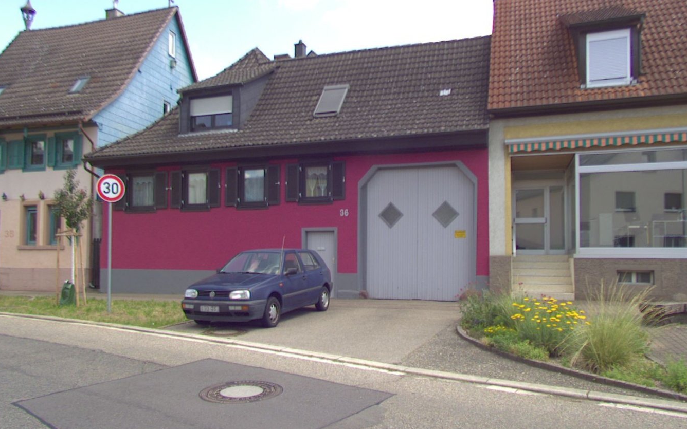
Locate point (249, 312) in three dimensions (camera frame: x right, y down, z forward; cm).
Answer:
(-162, 165, 876)

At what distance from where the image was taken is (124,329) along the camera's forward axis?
9346 millimetres

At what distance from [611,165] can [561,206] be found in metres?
4.20

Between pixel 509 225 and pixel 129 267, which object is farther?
pixel 129 267

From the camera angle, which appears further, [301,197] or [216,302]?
[301,197]

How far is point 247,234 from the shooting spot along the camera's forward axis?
15.7 m

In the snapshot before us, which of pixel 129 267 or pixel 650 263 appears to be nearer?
pixel 650 263

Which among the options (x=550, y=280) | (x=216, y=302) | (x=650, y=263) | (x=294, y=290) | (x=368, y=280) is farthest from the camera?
(x=368, y=280)

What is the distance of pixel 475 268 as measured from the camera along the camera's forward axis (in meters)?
13.5

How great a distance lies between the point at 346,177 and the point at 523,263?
5.44 metres

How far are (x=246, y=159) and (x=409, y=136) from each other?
504 centimetres

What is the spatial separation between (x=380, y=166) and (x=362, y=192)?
35.8 inches

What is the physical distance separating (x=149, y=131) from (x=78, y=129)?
228 centimetres

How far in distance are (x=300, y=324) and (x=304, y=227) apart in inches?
226

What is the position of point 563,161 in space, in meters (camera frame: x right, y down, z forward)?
(5.86, -1.38, 13.86)

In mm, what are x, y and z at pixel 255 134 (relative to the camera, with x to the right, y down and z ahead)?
(-2678, -2362, 15778)

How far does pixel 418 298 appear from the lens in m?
14.1

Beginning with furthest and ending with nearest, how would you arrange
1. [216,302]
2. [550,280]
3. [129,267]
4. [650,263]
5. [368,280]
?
[129,267] → [368,280] → [550,280] → [650,263] → [216,302]

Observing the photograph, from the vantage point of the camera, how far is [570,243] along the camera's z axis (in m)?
14.7

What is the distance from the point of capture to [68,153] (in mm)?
19015

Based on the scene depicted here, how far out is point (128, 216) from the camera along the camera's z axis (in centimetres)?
1718

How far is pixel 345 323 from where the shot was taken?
31.7 feet

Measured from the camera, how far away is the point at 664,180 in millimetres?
15906
